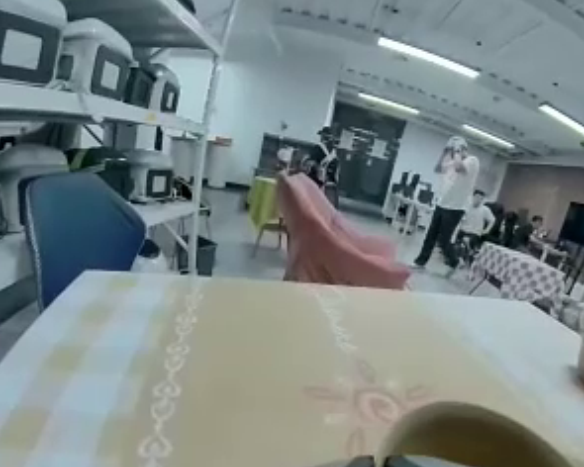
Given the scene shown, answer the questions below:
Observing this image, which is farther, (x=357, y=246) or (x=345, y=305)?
(x=357, y=246)

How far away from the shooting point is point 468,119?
16.875 feet

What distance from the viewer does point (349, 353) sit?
0.265 metres

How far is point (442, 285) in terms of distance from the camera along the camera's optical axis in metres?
3.022

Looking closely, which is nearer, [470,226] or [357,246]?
[357,246]

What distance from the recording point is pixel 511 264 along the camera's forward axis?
6.963ft

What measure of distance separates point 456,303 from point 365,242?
4.447 ft

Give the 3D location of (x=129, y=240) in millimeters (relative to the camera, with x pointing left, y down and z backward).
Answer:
(541, 5, -1004)

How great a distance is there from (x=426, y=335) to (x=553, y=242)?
5.948 metres

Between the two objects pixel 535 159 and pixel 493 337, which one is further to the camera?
pixel 535 159

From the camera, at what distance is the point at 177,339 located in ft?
0.836

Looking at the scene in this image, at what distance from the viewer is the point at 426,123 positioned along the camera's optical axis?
17.595ft

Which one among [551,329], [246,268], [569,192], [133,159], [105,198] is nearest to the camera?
[551,329]

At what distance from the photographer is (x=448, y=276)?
3.464 m

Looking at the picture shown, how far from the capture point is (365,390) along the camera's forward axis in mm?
212

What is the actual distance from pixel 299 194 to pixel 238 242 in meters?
2.108

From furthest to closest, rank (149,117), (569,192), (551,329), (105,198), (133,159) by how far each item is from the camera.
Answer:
(569,192), (133,159), (149,117), (105,198), (551,329)

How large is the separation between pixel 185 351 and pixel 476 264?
3151 millimetres

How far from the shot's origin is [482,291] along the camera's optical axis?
9.538 feet

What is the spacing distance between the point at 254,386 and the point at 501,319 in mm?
424

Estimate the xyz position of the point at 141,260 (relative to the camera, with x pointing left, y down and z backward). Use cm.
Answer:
(77.9, 11.1, -155.3)

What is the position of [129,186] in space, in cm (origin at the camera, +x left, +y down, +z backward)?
(75.9, -23.7, -142.7)

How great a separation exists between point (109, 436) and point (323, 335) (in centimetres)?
20.6
